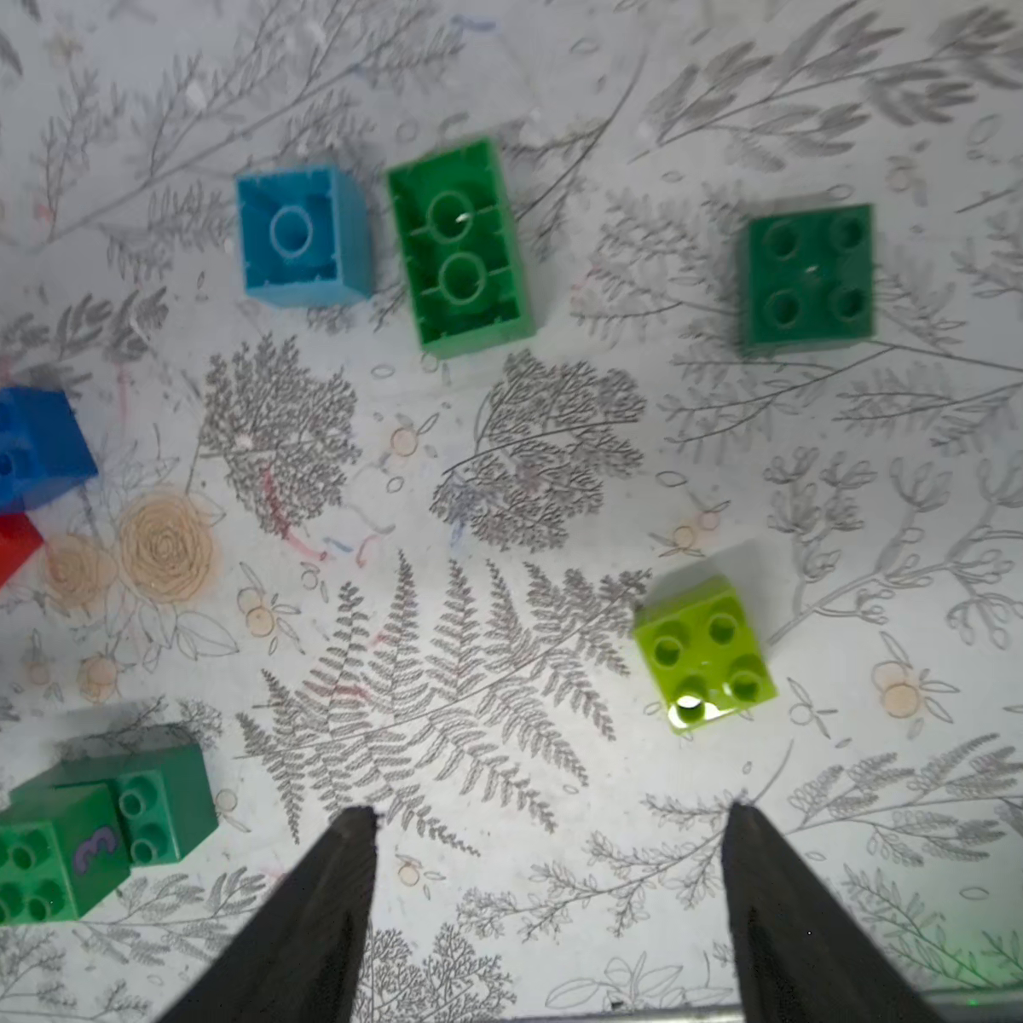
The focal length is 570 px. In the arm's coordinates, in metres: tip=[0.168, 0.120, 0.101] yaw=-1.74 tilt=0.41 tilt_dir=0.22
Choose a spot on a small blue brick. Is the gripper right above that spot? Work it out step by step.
Small blue brick: at (303, 215)
Where the gripper would land: (598, 652)
Offset right in the image ≈ -0.085 m
Offset up in the image ≈ 0.124 m
Image right, in the arm's axes = (cos(yaw), sin(yaw)) = (cos(-1.74), sin(-1.74)) = (-0.168, -0.986)
Image up, in the arm's axes = (-sin(yaw), cos(yaw)) = (0.986, -0.168)
Move = offset right × image right + offset up × image up = -0.085 × (-0.168, -0.986) + 0.124 × (0.986, -0.168) = (0.137, 0.063) m
Target = tip + move = (0.168, 0.120) + (0.137, 0.063) = (0.305, 0.183) m
Distance to move = √(0.137² + 0.063²) = 0.151 m
Lined up (within 0.02 m)? 0.151 ≥ 0.02, so no
